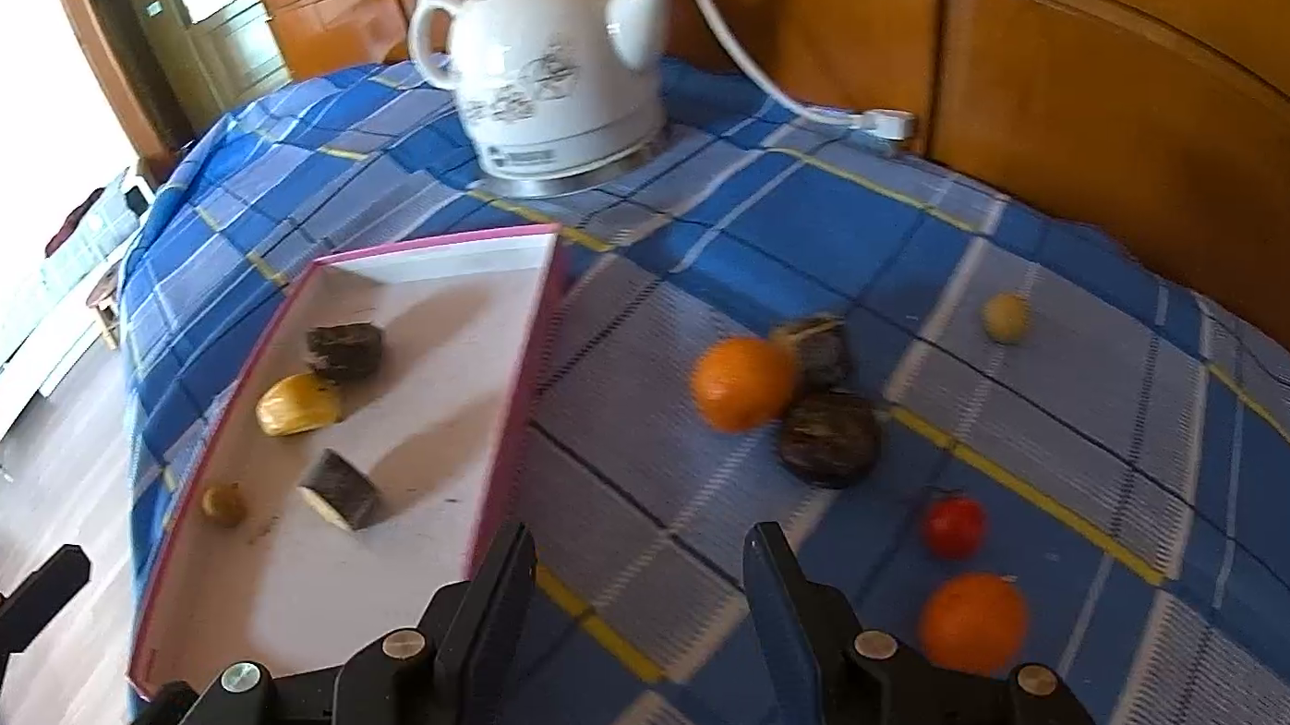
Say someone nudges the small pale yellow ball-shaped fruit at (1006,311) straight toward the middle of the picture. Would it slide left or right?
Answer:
left
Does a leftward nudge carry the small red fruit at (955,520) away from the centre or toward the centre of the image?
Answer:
toward the centre
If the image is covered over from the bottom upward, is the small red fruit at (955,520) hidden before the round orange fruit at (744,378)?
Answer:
yes
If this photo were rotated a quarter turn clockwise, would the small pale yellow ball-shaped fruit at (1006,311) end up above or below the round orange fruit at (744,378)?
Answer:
below
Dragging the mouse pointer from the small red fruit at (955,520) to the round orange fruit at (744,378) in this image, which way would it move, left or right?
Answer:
left
